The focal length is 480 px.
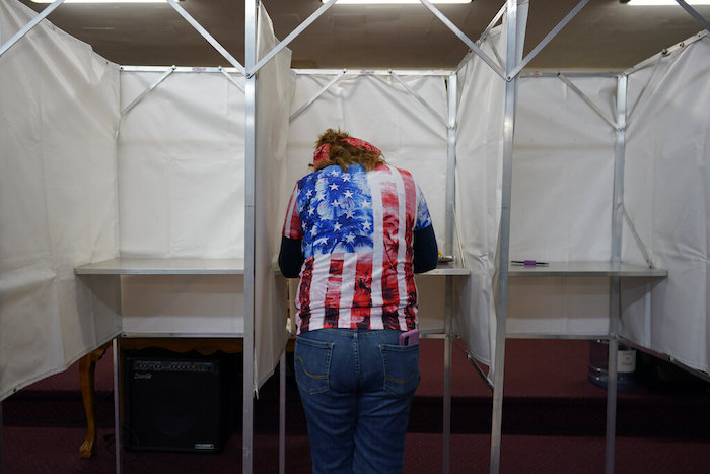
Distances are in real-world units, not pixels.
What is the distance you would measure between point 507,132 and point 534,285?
1.00 m

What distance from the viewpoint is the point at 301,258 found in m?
1.60

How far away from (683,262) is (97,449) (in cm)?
293

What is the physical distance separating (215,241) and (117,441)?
105cm

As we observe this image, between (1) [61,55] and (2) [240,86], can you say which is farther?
(2) [240,86]

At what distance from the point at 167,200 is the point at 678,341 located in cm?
220

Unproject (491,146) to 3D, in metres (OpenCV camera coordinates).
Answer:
(0.50, -0.33, 1.77)

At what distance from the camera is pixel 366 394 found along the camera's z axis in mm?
1283

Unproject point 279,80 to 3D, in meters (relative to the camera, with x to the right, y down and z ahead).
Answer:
(-0.29, -0.60, 1.85)

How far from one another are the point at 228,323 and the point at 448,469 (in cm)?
125

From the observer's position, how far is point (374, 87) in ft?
7.42

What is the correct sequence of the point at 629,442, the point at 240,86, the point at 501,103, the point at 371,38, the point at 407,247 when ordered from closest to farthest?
the point at 407,247 < the point at 501,103 < the point at 240,86 < the point at 629,442 < the point at 371,38

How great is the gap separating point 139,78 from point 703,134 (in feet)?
7.52

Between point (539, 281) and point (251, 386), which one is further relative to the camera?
point (539, 281)

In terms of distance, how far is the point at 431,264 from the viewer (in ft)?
5.18

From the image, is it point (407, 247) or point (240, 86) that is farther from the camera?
point (240, 86)

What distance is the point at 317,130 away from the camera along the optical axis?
2.25 meters

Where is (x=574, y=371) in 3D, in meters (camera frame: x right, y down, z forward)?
(1.74, 1.07, 3.82)

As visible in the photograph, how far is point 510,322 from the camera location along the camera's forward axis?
90.6 inches

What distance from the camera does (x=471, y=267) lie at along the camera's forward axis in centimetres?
202

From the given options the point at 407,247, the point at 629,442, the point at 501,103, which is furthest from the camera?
the point at 629,442

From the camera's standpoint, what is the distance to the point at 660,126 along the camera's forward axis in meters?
1.93

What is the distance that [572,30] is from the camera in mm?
4309
